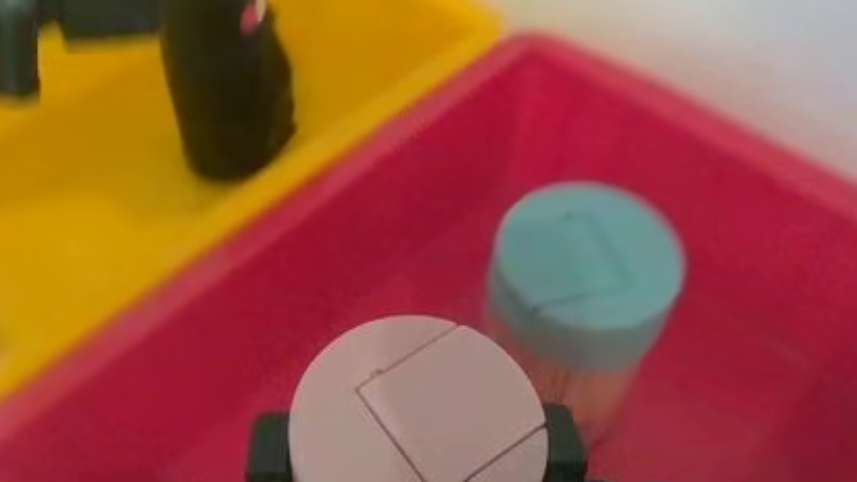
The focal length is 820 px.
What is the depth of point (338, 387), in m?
0.153
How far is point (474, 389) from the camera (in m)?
0.153
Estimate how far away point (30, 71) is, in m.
0.139
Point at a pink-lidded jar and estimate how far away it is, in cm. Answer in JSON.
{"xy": [418, 422], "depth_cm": 15.0}
